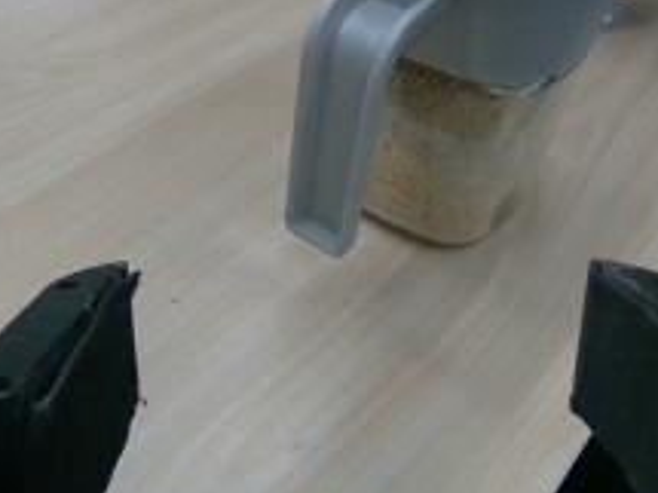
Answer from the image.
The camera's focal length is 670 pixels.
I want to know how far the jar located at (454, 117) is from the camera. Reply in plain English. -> It's 7.5 inches away.
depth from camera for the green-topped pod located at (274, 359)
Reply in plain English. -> I can't see the green-topped pod here.
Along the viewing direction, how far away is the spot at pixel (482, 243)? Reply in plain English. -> 9.3 inches, roughly.
